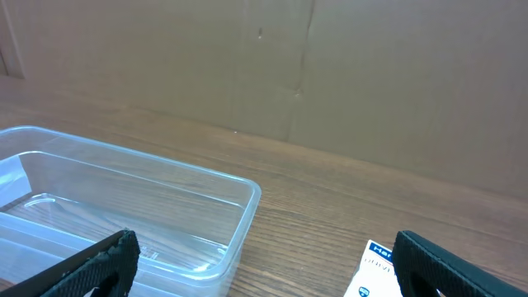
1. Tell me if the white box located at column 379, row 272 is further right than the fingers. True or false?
true
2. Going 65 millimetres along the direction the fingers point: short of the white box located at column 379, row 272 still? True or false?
true
